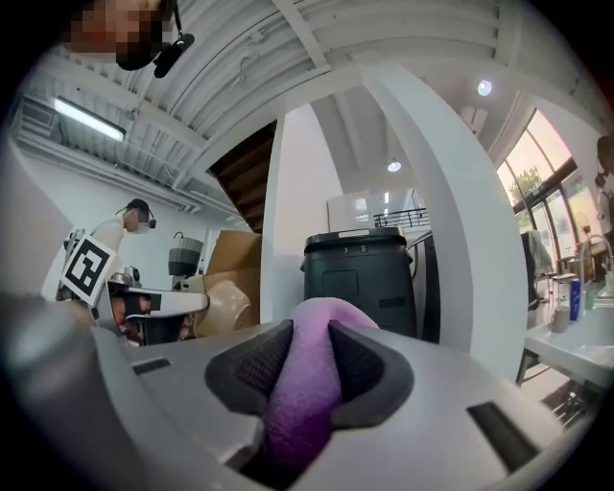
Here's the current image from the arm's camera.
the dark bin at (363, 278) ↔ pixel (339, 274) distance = 105 mm
